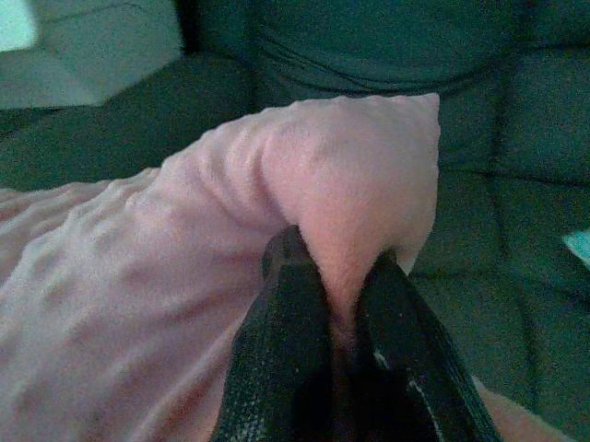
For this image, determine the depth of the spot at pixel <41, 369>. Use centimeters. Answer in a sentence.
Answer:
Judging by eye, the spot at pixel <41, 369> is 8.6 centimeters from the camera.
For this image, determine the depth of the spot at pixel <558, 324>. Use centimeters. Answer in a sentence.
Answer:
Judging by eye, the spot at pixel <558, 324> is 43.8 centimeters from the camera.
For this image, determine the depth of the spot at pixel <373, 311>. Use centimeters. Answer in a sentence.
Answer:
Judging by eye, the spot at pixel <373, 311> is 6.4 centimeters from the camera.
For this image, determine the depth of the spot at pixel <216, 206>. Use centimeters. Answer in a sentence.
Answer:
Judging by eye, the spot at pixel <216, 206> is 11.4 centimeters from the camera.
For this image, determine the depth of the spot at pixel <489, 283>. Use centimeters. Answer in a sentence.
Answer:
Judging by eye, the spot at pixel <489, 283> is 49.9 centimeters from the camera.
